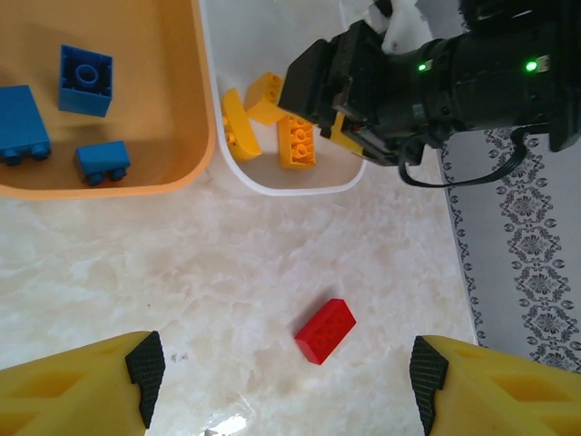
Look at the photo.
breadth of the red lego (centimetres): 3.8
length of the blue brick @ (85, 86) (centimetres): 4.5
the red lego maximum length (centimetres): 6.5
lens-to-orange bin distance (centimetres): 30.9
